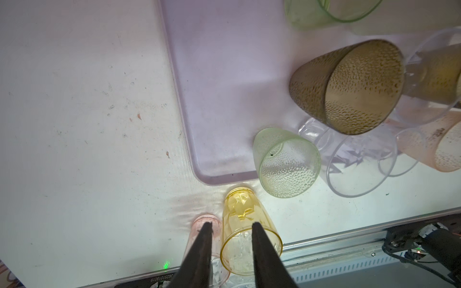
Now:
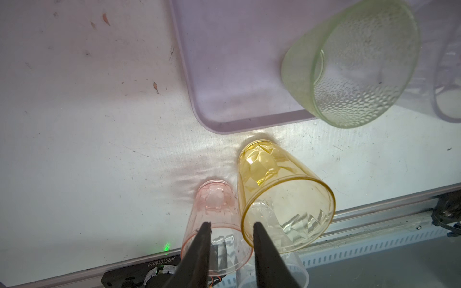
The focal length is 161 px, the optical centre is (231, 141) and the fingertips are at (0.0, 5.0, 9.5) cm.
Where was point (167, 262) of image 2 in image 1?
[166, 278]
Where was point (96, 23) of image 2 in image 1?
[133, 118]
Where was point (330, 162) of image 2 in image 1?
[295, 203]
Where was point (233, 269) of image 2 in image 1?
[217, 285]
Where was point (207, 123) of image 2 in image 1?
[202, 177]
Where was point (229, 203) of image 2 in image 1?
[216, 234]
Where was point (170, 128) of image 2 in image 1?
[175, 179]
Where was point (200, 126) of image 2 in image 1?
[196, 179]
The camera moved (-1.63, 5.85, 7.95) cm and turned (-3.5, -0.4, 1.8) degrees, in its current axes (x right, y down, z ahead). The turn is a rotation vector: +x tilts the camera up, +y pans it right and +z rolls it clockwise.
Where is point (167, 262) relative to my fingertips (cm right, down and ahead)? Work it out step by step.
In image 1: (166, 278)
Lens distortion: small
With the camera's turn undone = (166, 278) rotated by (3.5, 0.4, -1.8) degrees = (174, 263)
Parallax in x = 174 - 167 = 7 px, too small to triangulate
Estimated depth ≈ 26.2 cm
Right of the camera ≈ -10.3 cm
Down from the camera ≈ 18.4 cm
From the fingertips = (right, down, depth) - fingertips = (-10.3, 18.4, 26.2) - (0.0, 5.0, 9.5) = (-10.3, 13.4, 16.7) cm
Would the fingertips close on that exact spot? no
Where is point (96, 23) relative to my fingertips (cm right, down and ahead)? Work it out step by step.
In image 1: (133, 118)
Lens distortion: small
With the camera's turn undone = (133, 118) rotated by (3.5, 0.4, -1.8) degrees = (133, 111)
Parallax in y = 111 - 23 = 88 px
Pixels from centre = 111 - 141 = -30 px
Depth = (focal length * move down - pixels from centre * move ahead) / parallax = (161 * 5.85 - (-30) * 7.95) / 88 = (941.85 - (-238.5)) / 88 = 1180.35 / 88 = 13.4 cm
Right of the camera ≈ -11.2 cm
Down from the camera ≈ -9.3 cm
From the fingertips = (right, down, depth) - fingertips = (-11.2, -9.3, 13.4) - (0.0, 5.0, 9.5) = (-11.2, -14.3, 3.9) cm
Would the fingertips close on that exact spot? no
